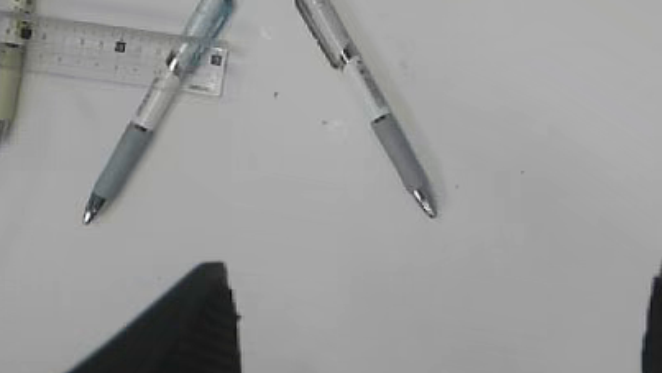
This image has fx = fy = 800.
Only counting the approach direction, the grey pen seen at (x=316, y=5) is forward of the fingertip plane by 29.6 centimeters.
Only counting the approach direction, the blue-grey pen seen at (x=214, y=12) is forward of the fingertip plane by 30.2 centimeters.
The lateral move that lines the hand up with the blue-grey pen seen at (x=214, y=12) is 10.8 centimeters left.
